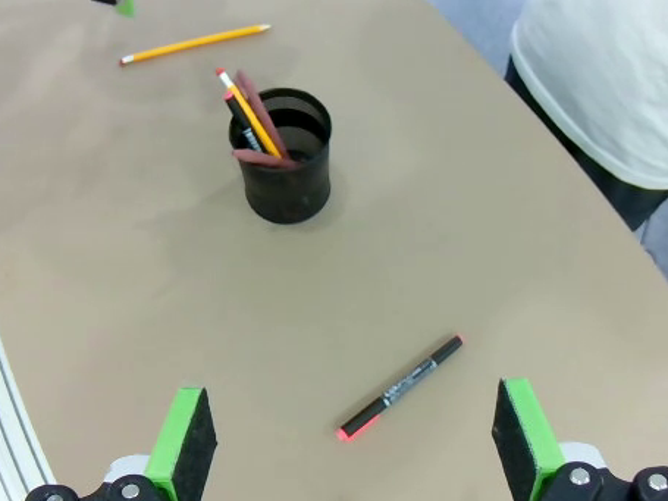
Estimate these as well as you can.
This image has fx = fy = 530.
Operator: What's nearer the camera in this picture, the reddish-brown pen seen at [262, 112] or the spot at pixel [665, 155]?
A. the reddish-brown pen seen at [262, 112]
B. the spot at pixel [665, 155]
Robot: A
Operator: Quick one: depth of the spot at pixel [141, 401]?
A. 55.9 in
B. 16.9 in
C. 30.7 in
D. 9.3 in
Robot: B
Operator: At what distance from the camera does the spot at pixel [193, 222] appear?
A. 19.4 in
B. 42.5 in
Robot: A
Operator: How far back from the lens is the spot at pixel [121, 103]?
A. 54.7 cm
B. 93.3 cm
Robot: A
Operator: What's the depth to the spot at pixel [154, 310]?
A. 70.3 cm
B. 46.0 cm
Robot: B
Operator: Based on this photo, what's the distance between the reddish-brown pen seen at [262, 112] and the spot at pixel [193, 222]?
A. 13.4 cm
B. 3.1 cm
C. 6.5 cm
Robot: A
